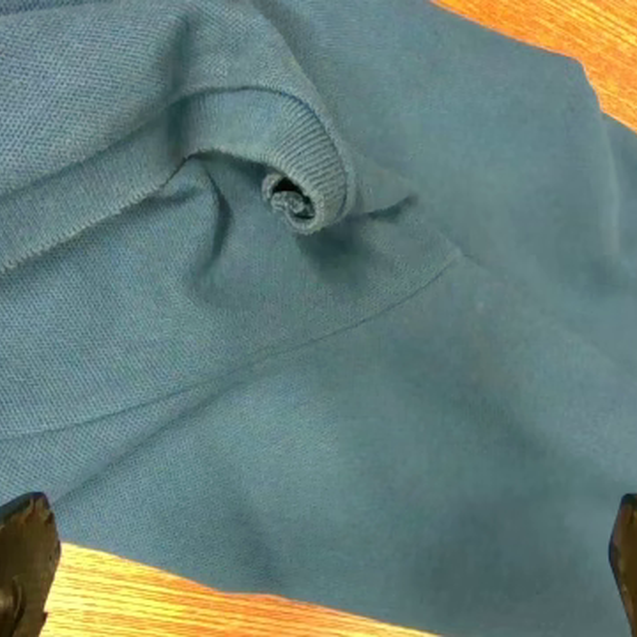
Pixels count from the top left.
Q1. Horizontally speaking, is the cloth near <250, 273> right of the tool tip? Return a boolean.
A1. false

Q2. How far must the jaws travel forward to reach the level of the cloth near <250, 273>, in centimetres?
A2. 11.9 centimetres

